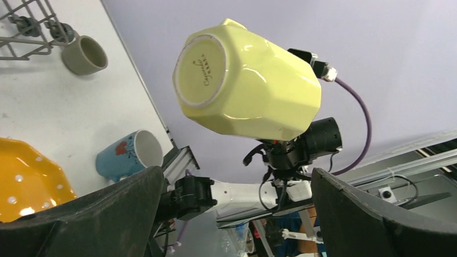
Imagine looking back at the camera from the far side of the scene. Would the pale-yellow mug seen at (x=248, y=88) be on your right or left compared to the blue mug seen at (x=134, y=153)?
Left
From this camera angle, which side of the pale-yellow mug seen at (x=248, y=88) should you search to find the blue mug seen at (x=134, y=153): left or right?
Left
